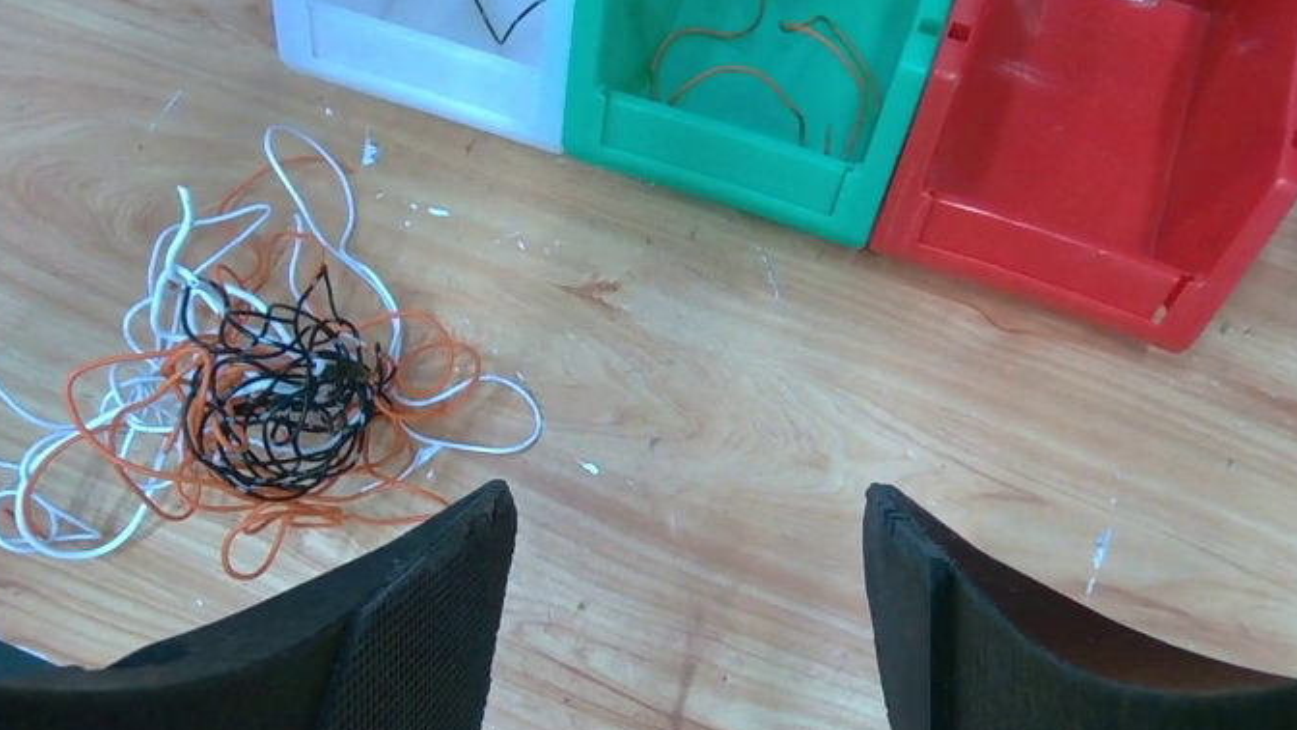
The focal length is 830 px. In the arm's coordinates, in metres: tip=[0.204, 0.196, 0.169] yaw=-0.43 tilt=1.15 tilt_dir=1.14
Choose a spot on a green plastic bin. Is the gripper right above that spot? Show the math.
Green plastic bin: pixel (774, 149)
Where the gripper would land: (713, 573)
Error right in the picture ≈ 0.023 m
Error up in the picture ≈ 0.144 m
Picture right, in the arm's axes = (cos(yaw), sin(yaw)) = (cos(-0.43), sin(-0.43)) = (0.909, -0.417)
Picture up, in the arm's axes = (-sin(yaw), cos(yaw)) = (0.417, 0.909)
Move = error right × picture right + error up × picture up = 0.023 × (0.909, -0.417) + 0.144 × (0.417, 0.909) = (0.081, 0.121) m
New position = tip + move = (0.204, 0.196) + (0.081, 0.121) = (0.285, 0.317) m
Length of the move = √(0.081² + 0.121²) = 0.146 m
Lined up (within 0.02 m)? 0.146 ≥ 0.02, so no
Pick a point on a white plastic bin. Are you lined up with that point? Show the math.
White plastic bin: pixel (421, 43)
Where the gripper would land: (713, 573)
Error right in the picture ≈ -0.108 m
Error up in the picture ≈ 0.189 m
Picture right, in the arm's axes = (cos(yaw), sin(yaw)) = (cos(-0.43), sin(-0.43)) = (0.909, -0.417)
Picture up, in the arm's axes = (-sin(yaw), cos(yaw)) = (0.417, 0.909)
Move = error right × picture right + error up × picture up = -0.108 × (0.909, -0.417) + 0.189 × (0.417, 0.909) = (-0.019, 0.217) m
New position = tip + move = (0.204, 0.196) + (-0.019, 0.217) = (0.185, 0.413) m
Length of the move = √((-0.019)² + 0.217²) = 0.218 m
Lined up (within 0.02 m)? 0.218 ≥ 0.02, so no
